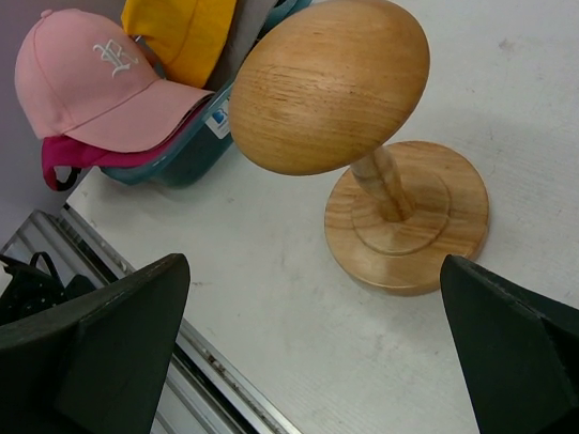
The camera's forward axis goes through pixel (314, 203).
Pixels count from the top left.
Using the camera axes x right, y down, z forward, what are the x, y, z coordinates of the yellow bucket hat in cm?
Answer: -15.4, -22.6, 48.0
